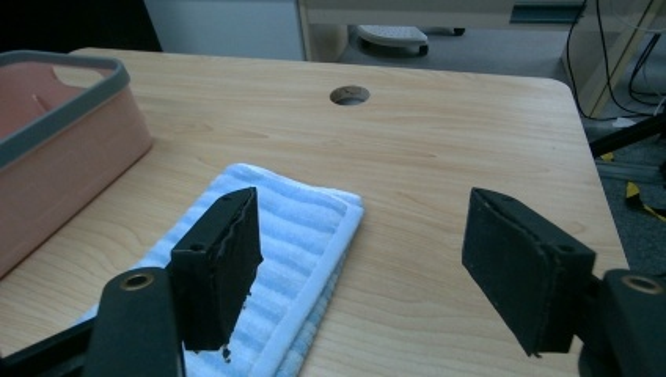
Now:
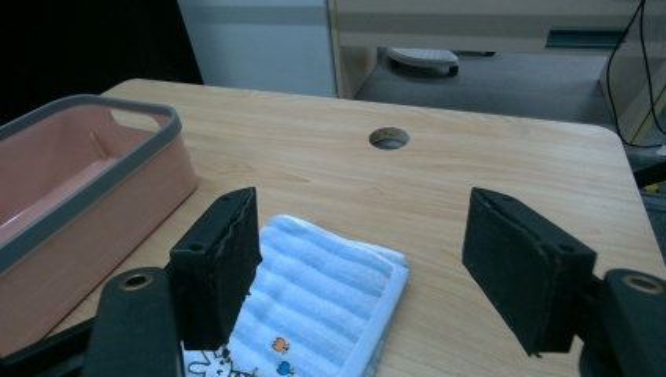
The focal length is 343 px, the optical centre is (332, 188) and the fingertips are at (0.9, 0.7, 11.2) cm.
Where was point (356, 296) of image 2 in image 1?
[310, 234]
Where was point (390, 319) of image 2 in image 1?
[344, 254]
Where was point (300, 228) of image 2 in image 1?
[255, 174]
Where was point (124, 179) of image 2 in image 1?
[65, 129]
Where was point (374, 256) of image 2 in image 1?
[329, 197]
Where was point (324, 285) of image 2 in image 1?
[278, 226]
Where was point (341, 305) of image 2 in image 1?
[295, 243]
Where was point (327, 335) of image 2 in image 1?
[280, 271]
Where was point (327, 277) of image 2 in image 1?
[282, 219]
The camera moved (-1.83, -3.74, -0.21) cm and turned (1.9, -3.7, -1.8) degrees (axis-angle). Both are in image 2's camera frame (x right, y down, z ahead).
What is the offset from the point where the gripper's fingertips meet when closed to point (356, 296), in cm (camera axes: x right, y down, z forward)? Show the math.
Match in image 1: (310, 234)
Lens distortion: small
Corrected for the turn = (310, 234) rotated by (-1.9, 3.7, 1.8) degrees = (331, 245)
Shift in y = 245 - 296 = -51 px
Pixels from centre = 245 - 188 = 57 px
Depth = (focal length * move down - pixels from centre * move ahead) / shift = (343 * (-3.74) - 57 * (-0.21)) / (-51) = (-1282.82 - (-11.97)) / (-51) = -1270.85 / (-51) = 24.9 cm
Right of the camera = (x - centre x) * depth / focal length = (356 - 332) * 24.9 / 343 = 1.7 cm
Down from the camera = (y - centre y) * depth / focal length = (296 - 188) * 24.9 / 343 = 7.8 cm
From the fingertips = (right, down, depth) - fingertips = (1.7, 7.8, 24.9) - (0.9, 0.7, 11.2) = (0.8, 7.1, 13.7) cm
Would the fingertips close on that exact spot? no
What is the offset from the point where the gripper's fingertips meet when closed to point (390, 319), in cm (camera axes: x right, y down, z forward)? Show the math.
Match in image 1: (344, 254)
Lens distortion: small
Corrected for the turn = (344, 254) rotated by (-1.9, 3.7, 1.8) degrees = (364, 267)
Shift in y = 267 - 319 = -52 px
Pixels from centre = 267 - 188 = 79 px
Depth = (focal length * move down - pixels from centre * move ahead) / shift = (343 * (-3.74) - 79 * (-0.21)) / (-52) = (-1282.82 - (-16.59)) / (-52) = -1266.23 / (-52) = 24.4 cm
Right of the camera ≈ 4.1 cm
Down from the camera ≈ 9.5 cm
From the fingertips = (right, down, depth) - fingertips = (4.1, 9.5, 24.4) - (0.9, 0.7, 11.2) = (3.2, 8.8, 13.2) cm
Would the fingertips close on that exact spot? no
